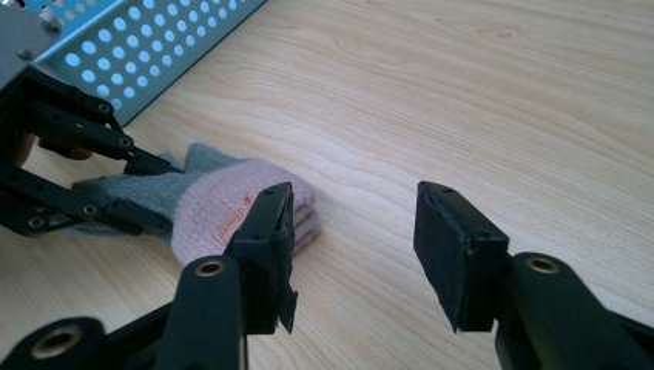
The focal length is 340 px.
<question>How much distance separates the camera from the spot at (634, 84)?</question>
<answer>The depth is 23.3 centimetres.</answer>
<question>Which one's nearer, the spot at (276, 304) or the spot at (198, 174)?</question>
<answer>The spot at (276, 304) is the nearer one.</answer>
<question>What's the z-distance of the glove at pixel (224, 205) from the camera?</question>
<answer>The depth is 18.9 centimetres.</answer>
<question>Range to the spot at (457, 352)?</question>
<answer>I'd estimate 16.9 centimetres.</answer>
<question>How much deeper does the spot at (415, 94) sit in the image than the spot at (344, 287)?</question>
<answer>Roughly 6.6 centimetres farther from the camera.</answer>
<question>Tell me if the spot at (488, 258) is beyond 5.2 centimetres from the camera. True or false?</question>
<answer>true</answer>
<question>Estimate how far the glove at pixel (224, 205) lies from the spot at (634, 84) in the physical scene.</question>
<answer>About 28.8 centimetres.</answer>
